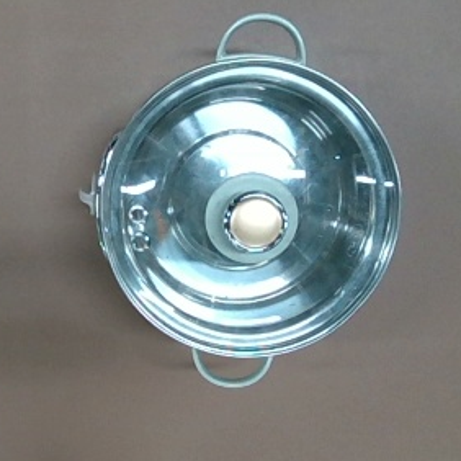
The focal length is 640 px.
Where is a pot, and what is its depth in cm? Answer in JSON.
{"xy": [241, 198], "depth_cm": 46.1}
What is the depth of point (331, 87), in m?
0.491
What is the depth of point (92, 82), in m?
0.620
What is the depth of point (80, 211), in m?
0.644
